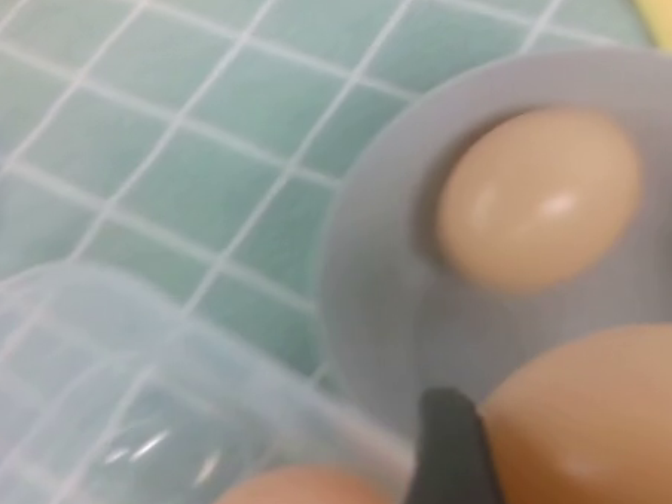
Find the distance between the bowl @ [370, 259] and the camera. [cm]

about 22.3 centimetres

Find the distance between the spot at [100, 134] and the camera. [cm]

about 28.0 centimetres

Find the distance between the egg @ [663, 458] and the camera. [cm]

about 9.2 centimetres

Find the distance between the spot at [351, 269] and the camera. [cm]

about 21.6 centimetres

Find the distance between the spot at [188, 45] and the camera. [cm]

about 29.1 centimetres

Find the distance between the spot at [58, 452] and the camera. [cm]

about 23.0 centimetres

